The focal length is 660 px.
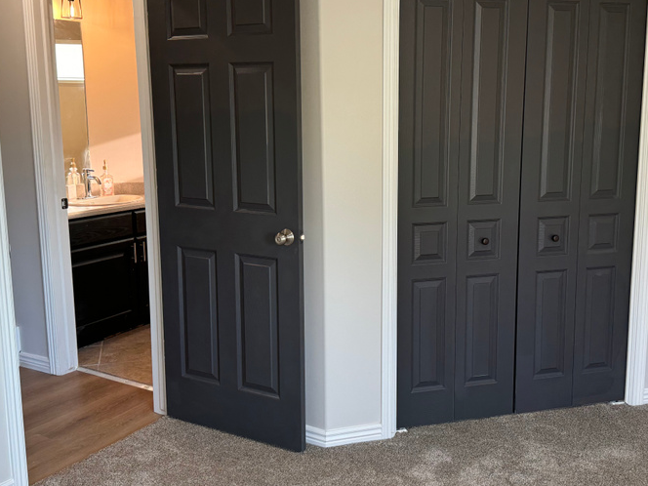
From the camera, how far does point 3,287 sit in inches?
96.1

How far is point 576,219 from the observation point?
300cm

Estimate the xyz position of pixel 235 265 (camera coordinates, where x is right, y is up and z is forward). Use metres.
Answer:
(-0.38, -0.10, 2.83)

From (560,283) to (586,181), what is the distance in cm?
49

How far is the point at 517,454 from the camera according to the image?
277cm

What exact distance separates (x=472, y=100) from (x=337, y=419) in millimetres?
1505

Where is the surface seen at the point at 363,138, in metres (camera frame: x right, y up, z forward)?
(0.16, 0.43, 2.69)

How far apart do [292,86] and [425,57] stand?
0.61 meters

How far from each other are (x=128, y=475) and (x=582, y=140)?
2.42 m

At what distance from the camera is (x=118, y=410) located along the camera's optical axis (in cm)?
331

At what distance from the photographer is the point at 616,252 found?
121 inches

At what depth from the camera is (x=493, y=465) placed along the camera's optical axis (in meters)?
2.70

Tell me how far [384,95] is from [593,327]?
1.54 m

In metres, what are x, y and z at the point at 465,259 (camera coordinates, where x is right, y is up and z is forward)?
(0.64, -0.07, 2.94)

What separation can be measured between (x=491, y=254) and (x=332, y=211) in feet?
2.60

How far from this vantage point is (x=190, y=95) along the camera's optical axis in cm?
277

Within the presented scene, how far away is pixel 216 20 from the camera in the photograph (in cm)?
264

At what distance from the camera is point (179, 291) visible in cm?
301
